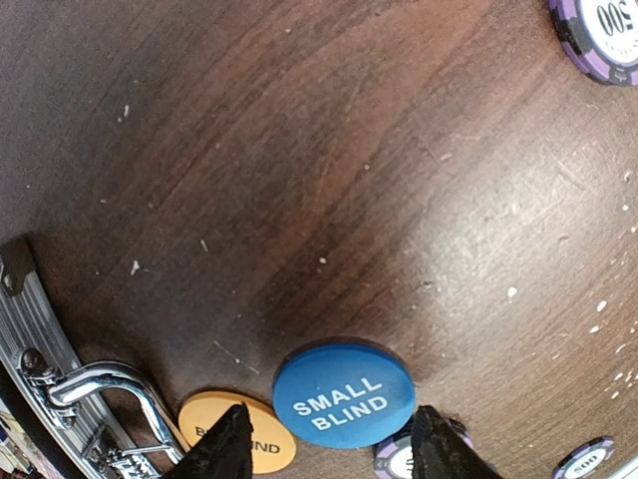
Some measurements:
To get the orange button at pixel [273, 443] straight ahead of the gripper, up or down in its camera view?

Camera frame says down.

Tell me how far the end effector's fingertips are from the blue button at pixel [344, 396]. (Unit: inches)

About 0.4 inches.

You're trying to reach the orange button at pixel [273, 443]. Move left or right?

Going by the photo, left.

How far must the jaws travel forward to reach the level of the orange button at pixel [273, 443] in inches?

Something like 0.4 inches.

